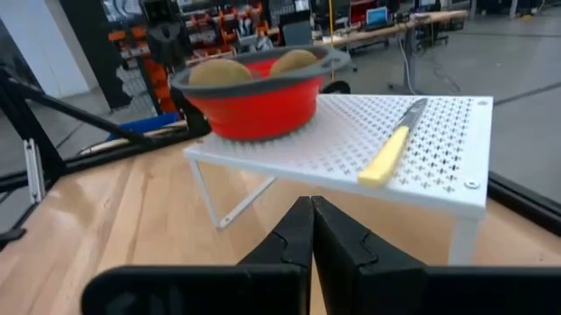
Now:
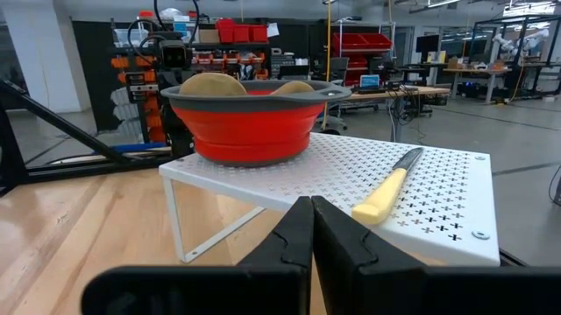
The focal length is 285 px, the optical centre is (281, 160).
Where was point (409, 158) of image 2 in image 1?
[412, 114]
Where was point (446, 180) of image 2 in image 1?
[447, 132]
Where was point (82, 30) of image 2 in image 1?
[71, 5]
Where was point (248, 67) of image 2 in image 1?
[247, 21]
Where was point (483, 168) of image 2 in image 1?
[484, 113]
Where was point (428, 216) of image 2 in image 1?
[426, 171]
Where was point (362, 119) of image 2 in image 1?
[372, 57]
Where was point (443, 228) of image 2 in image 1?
[439, 182]
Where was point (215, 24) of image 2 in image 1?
out of view
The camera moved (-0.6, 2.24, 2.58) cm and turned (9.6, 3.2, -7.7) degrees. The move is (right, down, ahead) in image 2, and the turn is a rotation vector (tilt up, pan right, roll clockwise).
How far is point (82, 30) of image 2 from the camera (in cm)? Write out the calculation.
Match in image 1: (71, 5)
Lens distortion: small
With the camera's turn undone = (71, 5) rotated by (-9.6, -3.2, 7.7) degrees = (83, 32)
Parallax in y = 32 - 30 = 2 px, too small to triangulate
Depth ≈ 400.4 cm
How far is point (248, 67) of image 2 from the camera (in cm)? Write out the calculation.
Match in image 1: (247, 21)
Lens distortion: small
With the camera's turn undone = (247, 21) rotated by (-9.6, -3.2, 7.7) degrees = (248, 71)
Parallax in y = 71 - 67 = 4 px, too small to triangulate
Depth ≈ 241.0 cm
